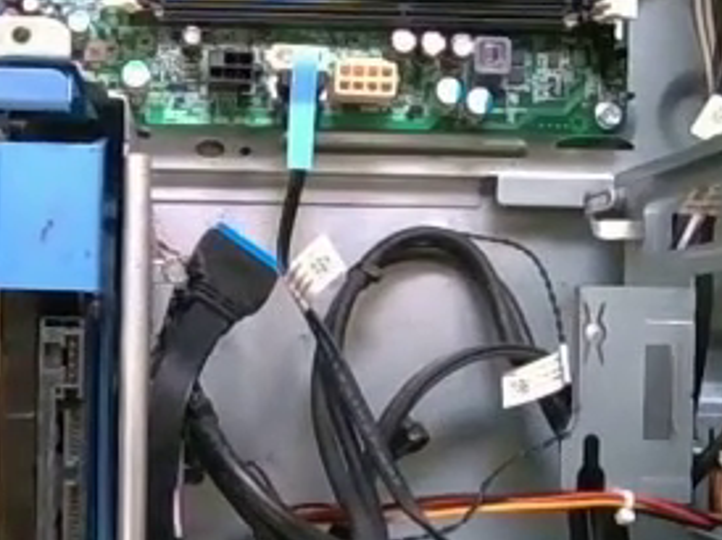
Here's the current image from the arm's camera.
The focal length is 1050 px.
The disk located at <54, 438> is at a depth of 183 mm.
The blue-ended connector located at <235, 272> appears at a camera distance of 279 mm.
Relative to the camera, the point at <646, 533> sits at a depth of 304 mm.
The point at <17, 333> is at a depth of 183 mm.
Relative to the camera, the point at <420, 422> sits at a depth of 346 mm.
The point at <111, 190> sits 193 mm from the camera.
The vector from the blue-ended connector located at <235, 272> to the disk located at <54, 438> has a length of 103 mm.
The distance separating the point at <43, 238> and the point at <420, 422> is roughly 190 mm.
